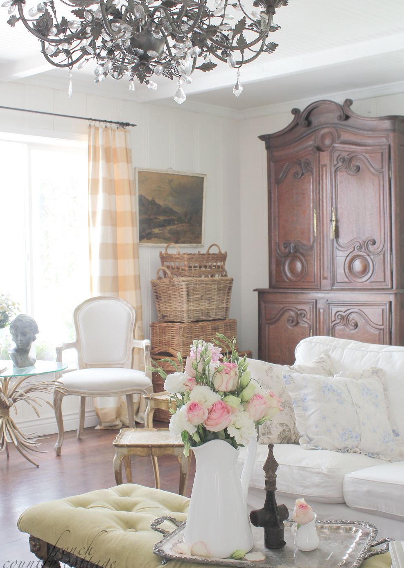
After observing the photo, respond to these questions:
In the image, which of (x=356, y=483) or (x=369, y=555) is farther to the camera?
(x=356, y=483)

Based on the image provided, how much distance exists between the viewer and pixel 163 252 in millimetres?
5414

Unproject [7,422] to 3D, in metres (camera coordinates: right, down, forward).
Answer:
(-1.26, 0.90, 4.03)

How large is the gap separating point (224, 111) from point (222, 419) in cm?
477

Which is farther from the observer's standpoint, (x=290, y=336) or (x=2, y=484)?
(x=290, y=336)

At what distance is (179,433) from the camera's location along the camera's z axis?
165cm

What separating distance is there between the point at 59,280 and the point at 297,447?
2.96m

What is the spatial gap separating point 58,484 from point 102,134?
9.07ft

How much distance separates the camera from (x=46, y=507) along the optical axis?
2084 mm

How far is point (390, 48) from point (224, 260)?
6.70 ft

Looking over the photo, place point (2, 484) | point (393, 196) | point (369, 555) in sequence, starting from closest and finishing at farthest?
point (369, 555) → point (2, 484) → point (393, 196)

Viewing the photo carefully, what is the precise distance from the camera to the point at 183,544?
1714mm

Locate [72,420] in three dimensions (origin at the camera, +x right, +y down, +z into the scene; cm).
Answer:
(-103, 109, 497)

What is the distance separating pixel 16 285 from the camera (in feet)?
15.9

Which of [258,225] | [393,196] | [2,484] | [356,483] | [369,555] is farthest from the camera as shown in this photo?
[258,225]

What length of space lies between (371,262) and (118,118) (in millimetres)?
2392

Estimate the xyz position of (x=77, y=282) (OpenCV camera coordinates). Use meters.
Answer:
(-1.04, -0.02, 5.19)

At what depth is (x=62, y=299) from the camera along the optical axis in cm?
510

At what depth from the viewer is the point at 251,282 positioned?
19.9 ft

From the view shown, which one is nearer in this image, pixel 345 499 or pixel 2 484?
pixel 345 499

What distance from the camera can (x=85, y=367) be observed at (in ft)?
15.3

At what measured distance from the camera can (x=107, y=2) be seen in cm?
176

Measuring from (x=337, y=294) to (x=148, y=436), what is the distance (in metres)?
2.25
